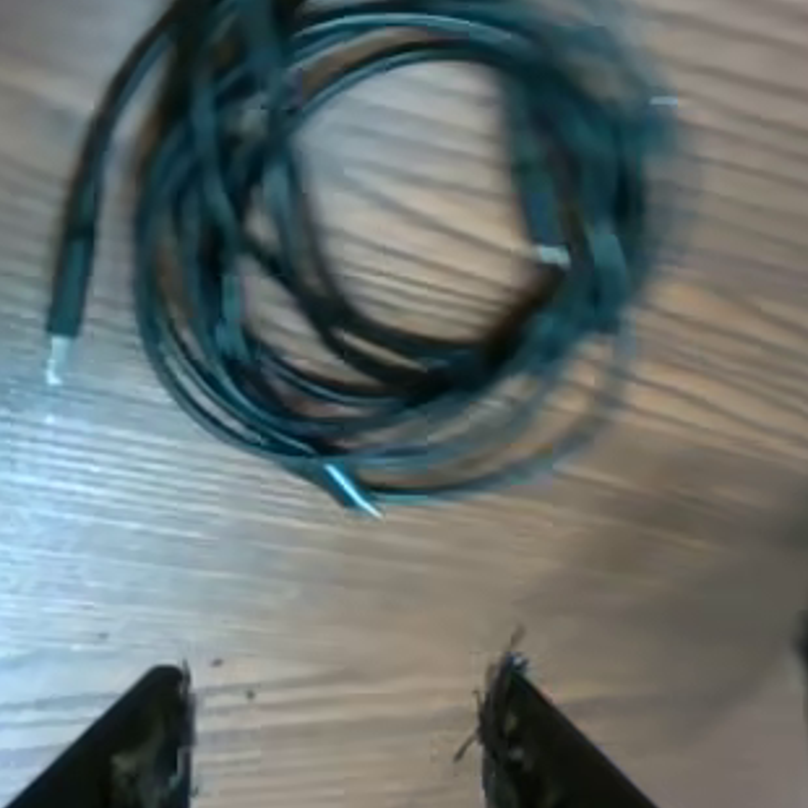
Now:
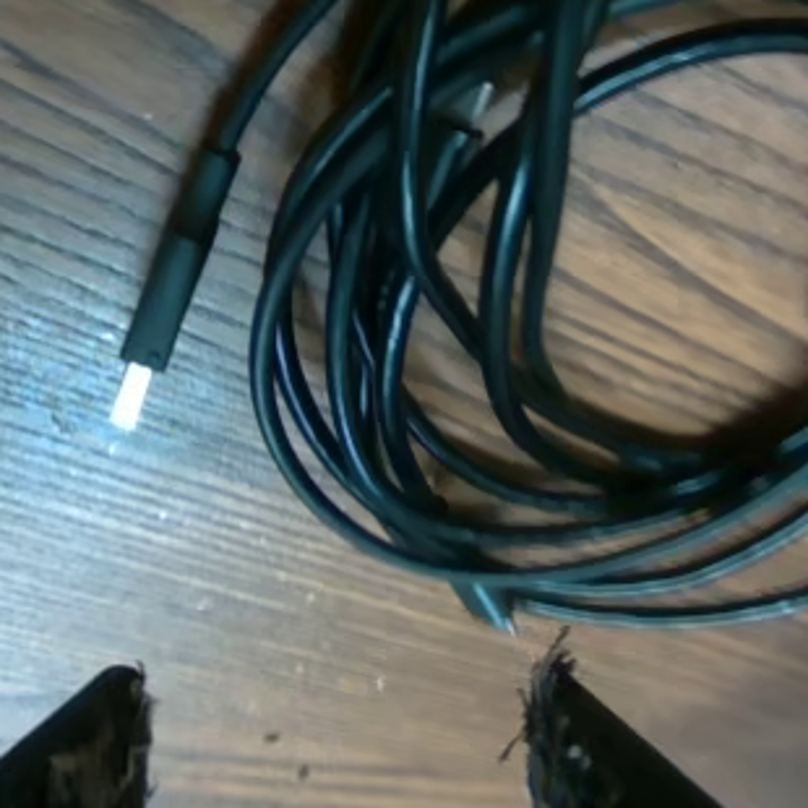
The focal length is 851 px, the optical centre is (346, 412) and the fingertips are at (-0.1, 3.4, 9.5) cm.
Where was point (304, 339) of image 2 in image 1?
[175, 310]
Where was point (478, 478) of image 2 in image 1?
[326, 393]
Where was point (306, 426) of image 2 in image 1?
[193, 374]
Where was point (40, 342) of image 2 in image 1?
out of view
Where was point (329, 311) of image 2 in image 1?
[186, 284]
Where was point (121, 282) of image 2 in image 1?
[37, 288]
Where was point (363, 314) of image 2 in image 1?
[211, 284]
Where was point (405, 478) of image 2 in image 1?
[270, 401]
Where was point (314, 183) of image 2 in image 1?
[153, 196]
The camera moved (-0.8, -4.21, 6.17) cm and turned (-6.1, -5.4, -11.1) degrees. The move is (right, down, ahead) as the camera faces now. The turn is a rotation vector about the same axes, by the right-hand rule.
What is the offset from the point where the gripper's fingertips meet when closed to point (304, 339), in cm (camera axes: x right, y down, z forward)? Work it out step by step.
Same point in image 1: (175, 310)
Lens distortion: small
Without the rotation = (175, 310) rotated by (6.1, 5.4, 11.1) degrees = (286, 195)
Shift in y = 195 - 339 = -144 px
Pixels from centre = 195 - 412 = -217 px
Depth = (focal length * move down - pixels from centre * move ahead) / shift = (851 * (-4.21) - (-217) * 6.17) / (-144) = (-3582.71 - (-1338.89)) / (-144) = -2243.82 / (-144) = 15.6 cm
Right of the camera = (x - centre x) * depth / focal length = (304 - 346) * 15.6 / 851 = -0.8 cm
Down from the camera = (y - centre y) * depth / focal length = (339 - 412) * 15.6 / 851 = -1.3 cm
From the fingertips = (right, down, depth) - fingertips = (-0.8, -1.3, 15.6) - (-0.1, 3.4, 9.5) = (-0.7, -4.7, 6.1) cm
Would the fingertips close on that exact spot? no
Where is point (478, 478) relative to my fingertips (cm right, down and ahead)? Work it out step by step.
Same point in image 1: (326, 393)
Lens distortion: small
Without the rotation = (326, 393) rotated by (6.1, 5.4, 11.1) degrees = (419, 306)
Shift in y = 306 - 478 = -172 px
Pixels from centre = 306 - 412 = -106 px
Depth = (focal length * move down - pixels from centre * move ahead) / shift = (851 * (-4.21) - (-106) * 6.17) / (-172) = (-3582.71 - (-654.02)) / (-172) = -2928.69 / (-172) = 17.0 cm
Right of the camera = (x - centre x) * depth / focal length = (478 - 346) * 17.0 / 851 = 2.6 cm
Down from the camera = (y - centre y) * depth / focal length = (478 - 412) * 17.0 / 851 = 1.3 cm
From the fingertips = (right, down, depth) - fingertips = (2.6, 1.3, 17.0) - (-0.1, 3.4, 9.5) = (2.7, -2.1, 7.5) cm
Would the fingertips close on that exact spot? no
